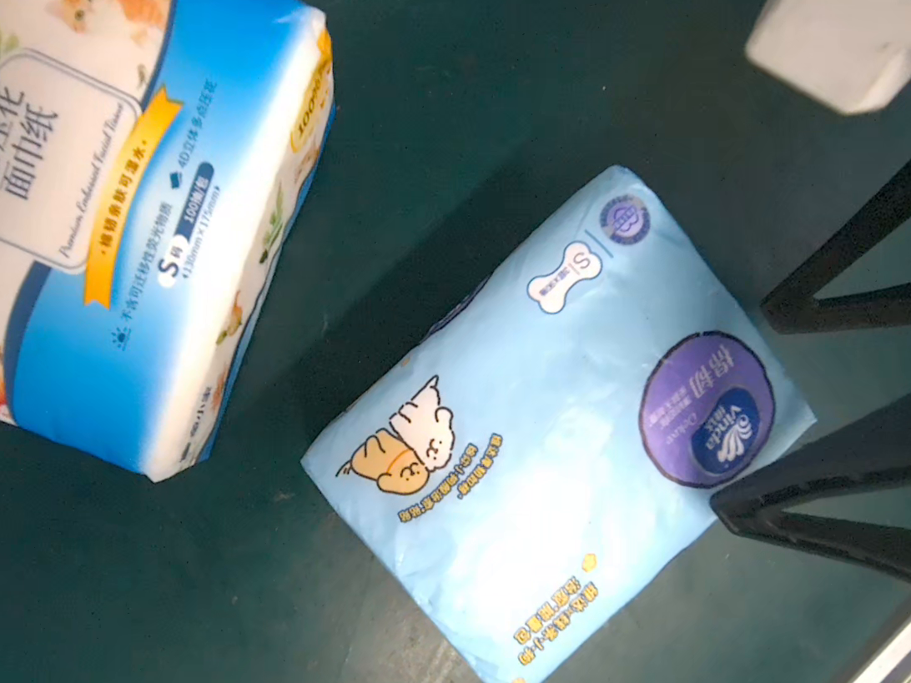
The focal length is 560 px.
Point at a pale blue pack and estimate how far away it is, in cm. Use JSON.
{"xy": [533, 435], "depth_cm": 16.6}
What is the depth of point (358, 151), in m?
0.22
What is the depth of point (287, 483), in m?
0.22
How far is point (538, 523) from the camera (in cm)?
16.7
